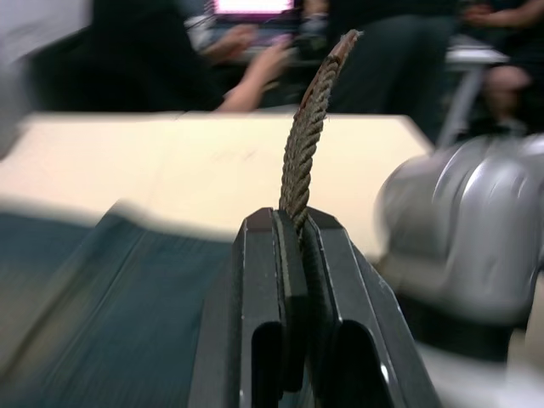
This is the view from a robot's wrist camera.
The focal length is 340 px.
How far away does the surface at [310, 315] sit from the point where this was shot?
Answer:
around 67 millimetres
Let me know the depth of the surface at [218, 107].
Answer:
around 851 millimetres
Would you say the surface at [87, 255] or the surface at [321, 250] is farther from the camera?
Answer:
the surface at [87, 255]
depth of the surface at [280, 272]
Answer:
around 67 millimetres
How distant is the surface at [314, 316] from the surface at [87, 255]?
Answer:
around 297 millimetres
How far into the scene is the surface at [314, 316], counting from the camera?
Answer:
around 66 millimetres
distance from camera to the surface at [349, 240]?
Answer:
around 73 millimetres
